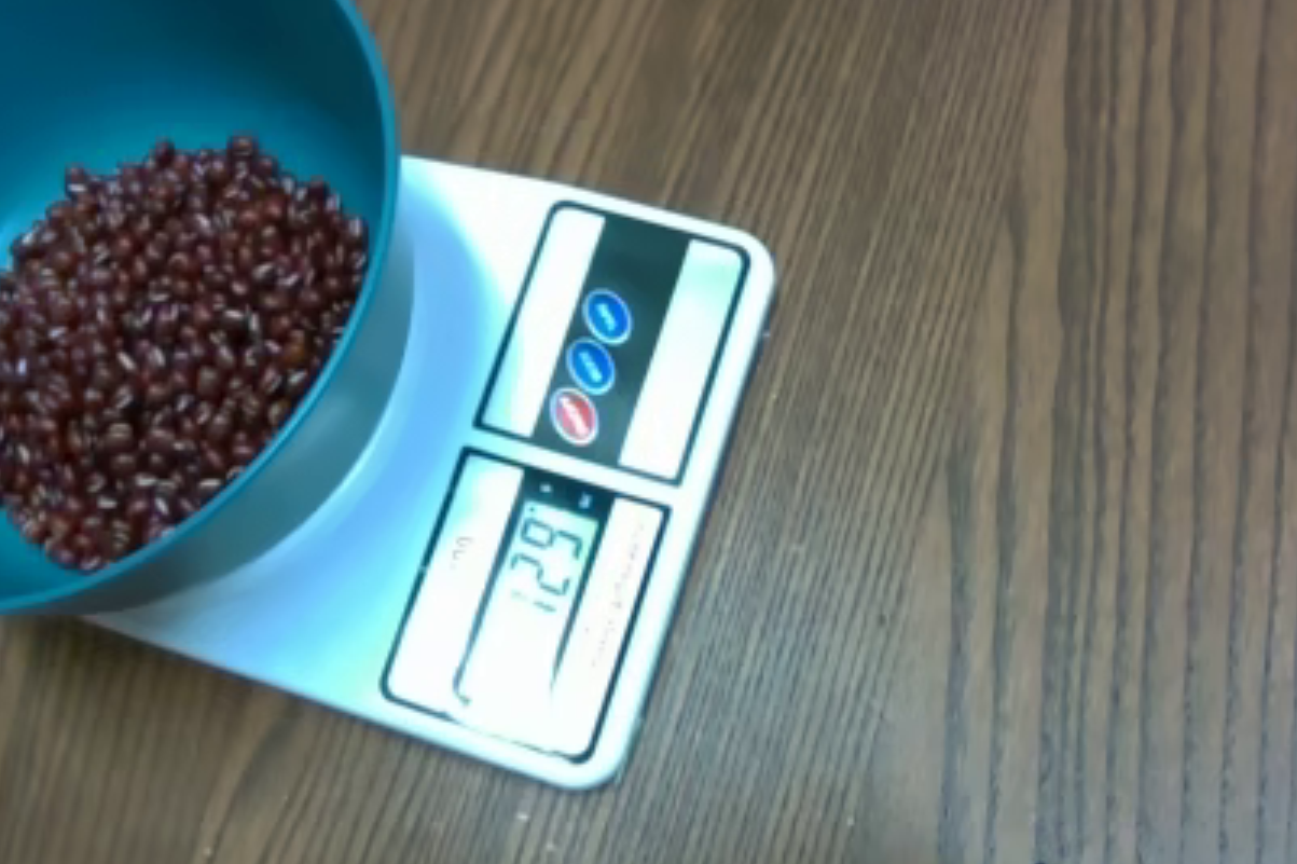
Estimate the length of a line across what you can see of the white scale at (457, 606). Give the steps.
True span ≈ 15.1 cm
Opposite edges: (353, 714), (531, 180)
Span in the image = √((531 − 353)² + (714 − 180)²) = 563 px
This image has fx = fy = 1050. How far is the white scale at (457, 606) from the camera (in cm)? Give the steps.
Distance = focal length × true span / span in the image = 1050 × 15.1 / 563 = 28.2 cm
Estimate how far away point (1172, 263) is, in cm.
26.7
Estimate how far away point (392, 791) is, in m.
0.28
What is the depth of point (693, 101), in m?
0.31
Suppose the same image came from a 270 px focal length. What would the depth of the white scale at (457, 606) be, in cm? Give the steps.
Distance = focal length × true span / span in the image = 270 × 15.1 / 563 = 7.2 cm
